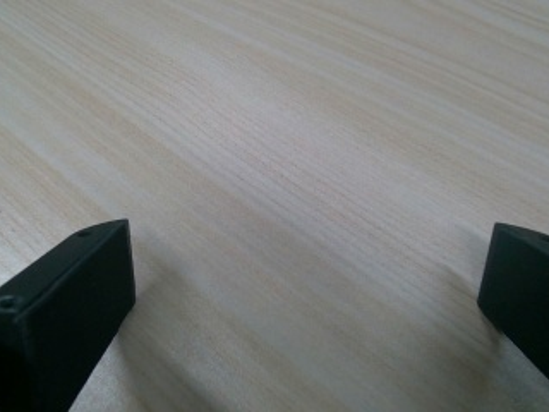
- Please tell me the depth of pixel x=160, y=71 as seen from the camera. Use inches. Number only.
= 5.4
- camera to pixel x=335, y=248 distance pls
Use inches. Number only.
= 4.2
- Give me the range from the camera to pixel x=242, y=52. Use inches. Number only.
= 5.6
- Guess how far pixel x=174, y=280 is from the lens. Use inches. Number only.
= 4.0
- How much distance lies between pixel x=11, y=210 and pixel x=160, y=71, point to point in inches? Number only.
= 2.7
